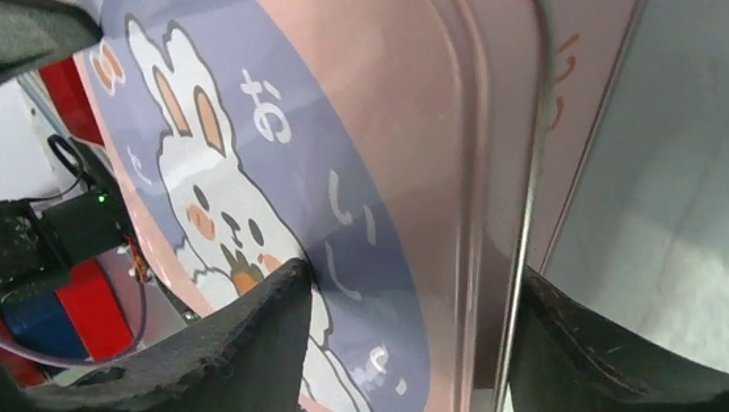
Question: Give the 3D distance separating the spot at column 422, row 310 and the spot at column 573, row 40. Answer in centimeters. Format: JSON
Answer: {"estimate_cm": 7.0}

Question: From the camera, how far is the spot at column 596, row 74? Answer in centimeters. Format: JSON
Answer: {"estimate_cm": 12.8}

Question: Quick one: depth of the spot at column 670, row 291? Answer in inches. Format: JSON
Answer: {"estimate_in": 5.5}

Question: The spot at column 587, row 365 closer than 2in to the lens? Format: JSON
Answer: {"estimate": false}

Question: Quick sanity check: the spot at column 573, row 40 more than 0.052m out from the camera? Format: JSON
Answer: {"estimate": true}

